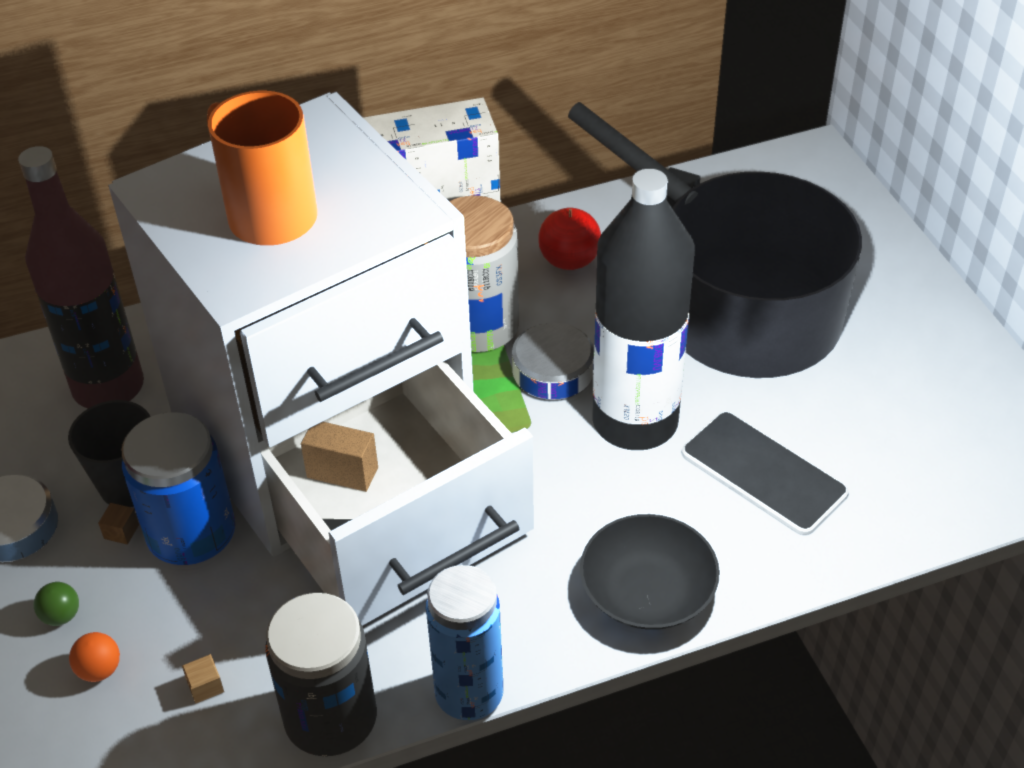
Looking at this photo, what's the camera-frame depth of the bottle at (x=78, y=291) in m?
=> About 1.44 meters.
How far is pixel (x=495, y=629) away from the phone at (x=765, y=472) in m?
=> About 0.38 meters.
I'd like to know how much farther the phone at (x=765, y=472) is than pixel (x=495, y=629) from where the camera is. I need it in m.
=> About 0.25 meters.
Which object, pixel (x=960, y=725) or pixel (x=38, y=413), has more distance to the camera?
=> Pixel (x=960, y=725).
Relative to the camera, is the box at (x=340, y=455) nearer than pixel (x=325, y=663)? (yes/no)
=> No.
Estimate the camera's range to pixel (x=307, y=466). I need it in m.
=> About 1.46 meters.
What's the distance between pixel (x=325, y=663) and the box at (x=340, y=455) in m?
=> About 0.29 meters.
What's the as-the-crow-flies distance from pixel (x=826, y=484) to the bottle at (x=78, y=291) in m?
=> About 0.74 meters.
